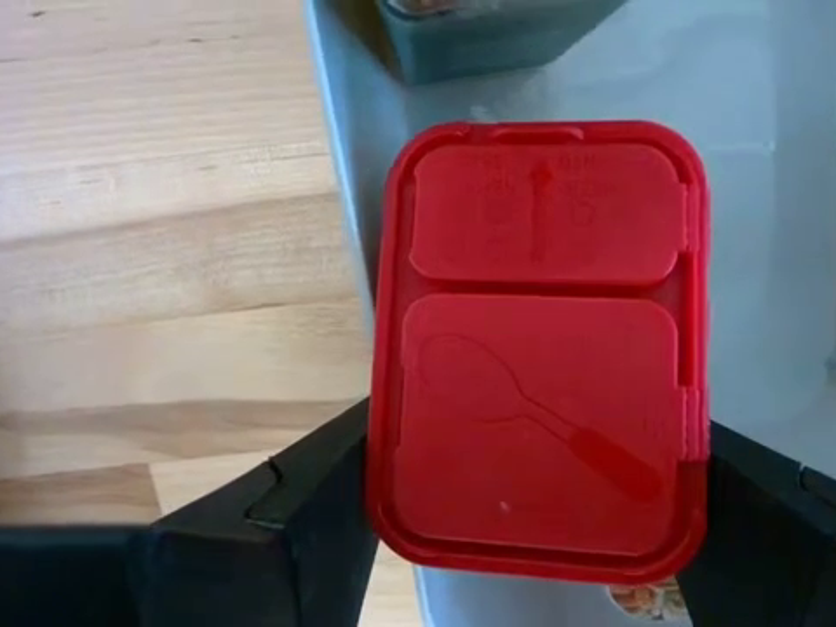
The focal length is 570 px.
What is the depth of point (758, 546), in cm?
6.8
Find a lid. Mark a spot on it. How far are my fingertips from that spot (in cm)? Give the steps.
Where the fingertips would meet: pixel (513, 417), depth ≈ 11.0 cm
Lid: pixel (539, 432), depth ≈ 7.6 cm
Ahead = object depth - fingertip depth = 7.6 - 11.0 = -3.4 cm
Right of the fingertips ≈ 0.0 cm
Down from the fingertips ≈ -0.4 cm
Straight-line distance = sqrt(ahead^2 + right^2 + down^2) = sqrt((-3.4)^2 + 0.0^2 + (-0.4)^2) = 3.4 cm
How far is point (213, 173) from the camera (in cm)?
16.1
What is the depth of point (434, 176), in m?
0.081
